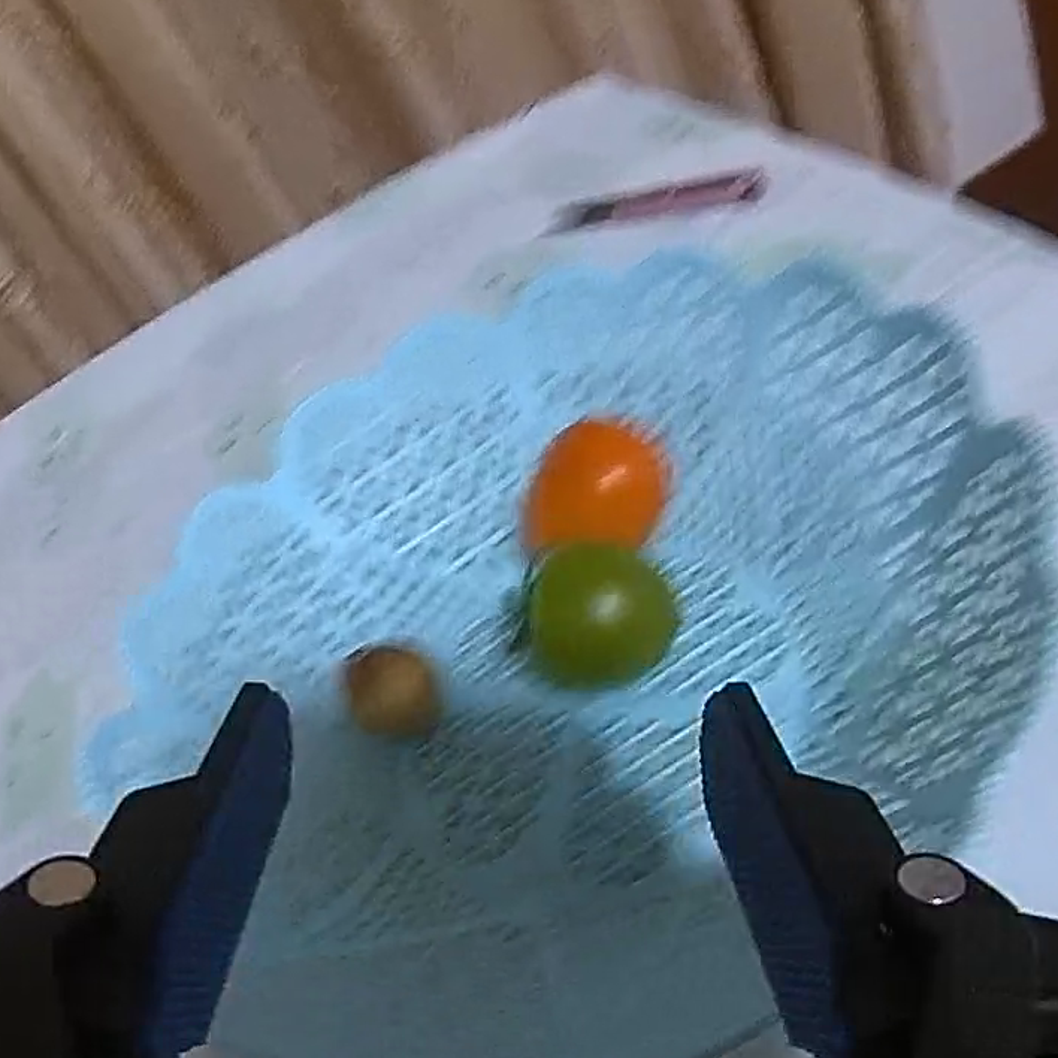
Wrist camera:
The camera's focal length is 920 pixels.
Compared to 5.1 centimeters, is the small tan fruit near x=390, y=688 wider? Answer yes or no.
No.

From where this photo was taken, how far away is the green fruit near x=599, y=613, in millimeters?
About 198 millimeters from the camera.

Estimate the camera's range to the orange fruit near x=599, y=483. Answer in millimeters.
Depth: 225 millimeters.

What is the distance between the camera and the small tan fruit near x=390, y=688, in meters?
I'd say 0.220 meters.

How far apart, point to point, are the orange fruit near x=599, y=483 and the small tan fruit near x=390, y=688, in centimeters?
About 7.2 centimeters.

